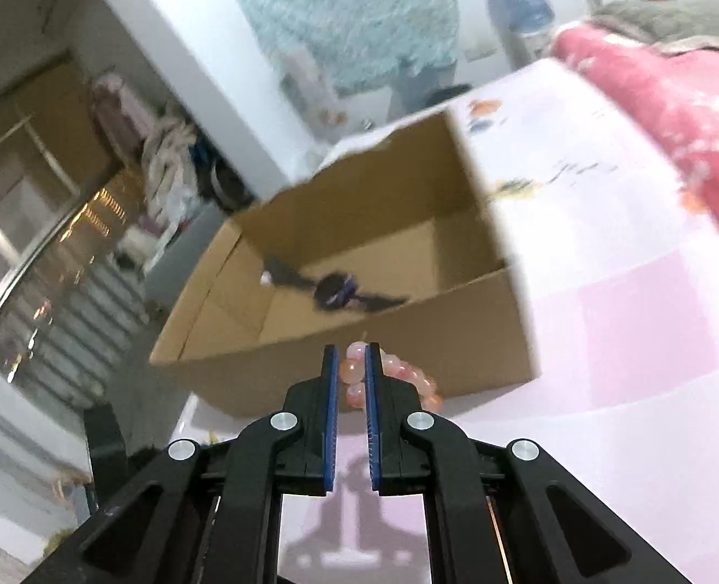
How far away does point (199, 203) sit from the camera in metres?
1.479

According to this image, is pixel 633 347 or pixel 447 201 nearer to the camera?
pixel 633 347

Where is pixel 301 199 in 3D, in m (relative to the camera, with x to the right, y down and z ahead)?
(-0.057, -0.089, 0.311)

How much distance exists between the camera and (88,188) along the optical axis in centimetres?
177.5

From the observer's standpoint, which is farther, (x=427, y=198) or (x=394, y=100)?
(x=394, y=100)

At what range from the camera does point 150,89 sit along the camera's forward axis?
5.705ft

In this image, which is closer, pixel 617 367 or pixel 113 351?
pixel 617 367

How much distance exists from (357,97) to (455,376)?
198.9 cm

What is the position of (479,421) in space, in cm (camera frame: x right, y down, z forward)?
(6.9, 7.5, 17.4)

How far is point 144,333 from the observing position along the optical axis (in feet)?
6.494

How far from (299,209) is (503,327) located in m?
0.238

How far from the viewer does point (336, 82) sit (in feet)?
5.606

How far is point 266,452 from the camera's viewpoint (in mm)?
67

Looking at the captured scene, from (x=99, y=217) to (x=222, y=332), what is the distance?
2427 millimetres

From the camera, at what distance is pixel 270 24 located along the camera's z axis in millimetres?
1450

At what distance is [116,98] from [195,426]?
2381 mm

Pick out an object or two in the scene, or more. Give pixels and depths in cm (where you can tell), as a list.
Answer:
- pink bead bracelet (405, 371)
- cardboard box (348, 264): 34.1 cm

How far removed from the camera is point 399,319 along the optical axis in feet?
0.483
